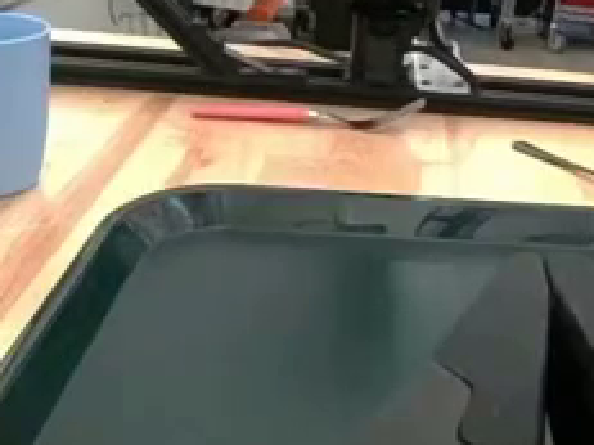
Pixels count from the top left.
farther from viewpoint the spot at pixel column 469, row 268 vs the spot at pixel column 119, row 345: spot at pixel column 469, row 268
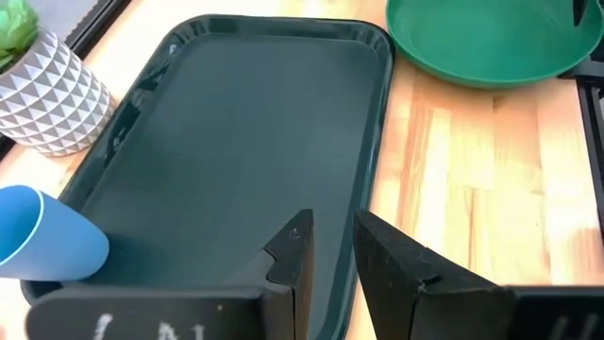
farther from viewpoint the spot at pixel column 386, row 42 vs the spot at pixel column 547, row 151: spot at pixel column 386, row 42
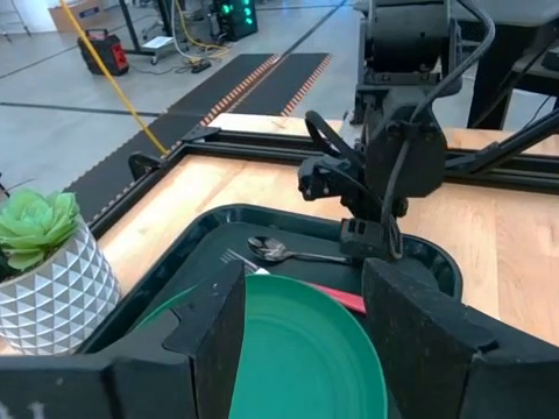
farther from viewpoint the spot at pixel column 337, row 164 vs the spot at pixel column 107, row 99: spot at pixel column 107, row 99
